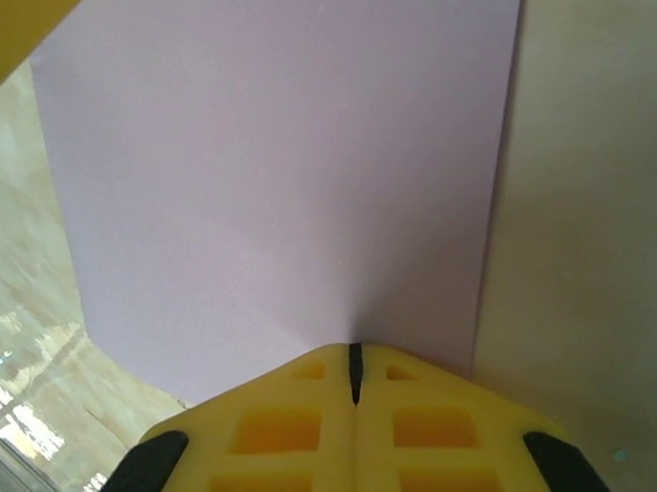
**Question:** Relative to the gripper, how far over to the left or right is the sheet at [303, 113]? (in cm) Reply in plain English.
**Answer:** The sideways correction needed to align the end effector with the sheet is 0.8 cm left.

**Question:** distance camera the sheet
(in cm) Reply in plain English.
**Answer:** The distance between the lens and the sheet is 7.9 cm.

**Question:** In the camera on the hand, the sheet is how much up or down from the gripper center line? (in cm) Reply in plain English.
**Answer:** On the wrist cam picture, the sheet is away from where the fingers aim, vertically, by 4.6 cm up.

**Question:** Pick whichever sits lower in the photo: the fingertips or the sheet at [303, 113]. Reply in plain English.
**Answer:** The fingertips are lower in the photo.

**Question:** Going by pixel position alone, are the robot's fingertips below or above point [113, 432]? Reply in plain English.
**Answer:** In the picture, the robot's fingertips are above point [113, 432].

